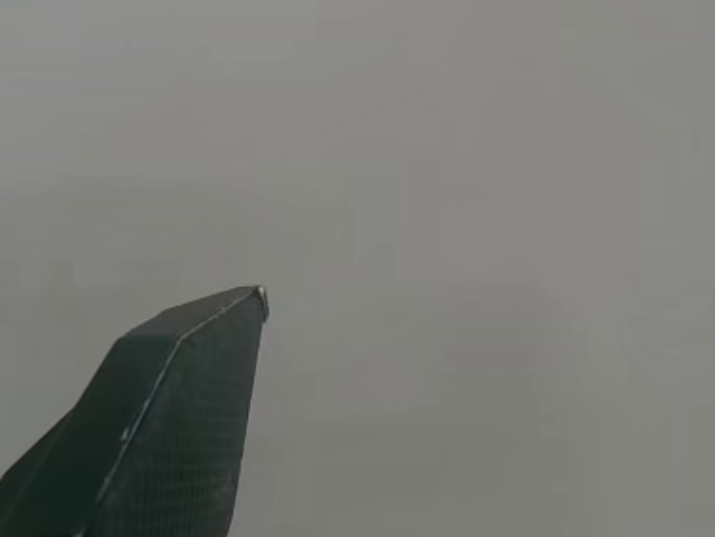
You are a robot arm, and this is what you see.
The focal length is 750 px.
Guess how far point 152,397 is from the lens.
Close to 0.068 m.
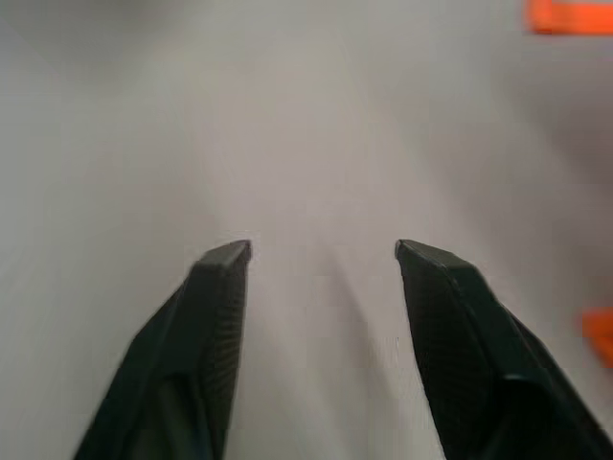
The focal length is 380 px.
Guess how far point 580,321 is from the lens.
Close to 0.131 m.
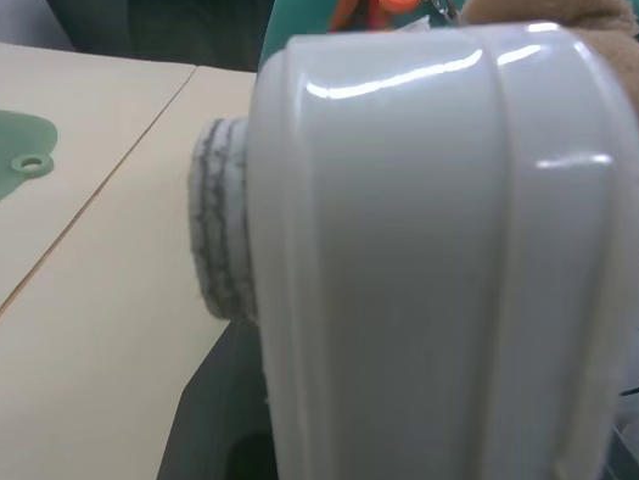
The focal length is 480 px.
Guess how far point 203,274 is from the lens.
Close to 0.060 m.
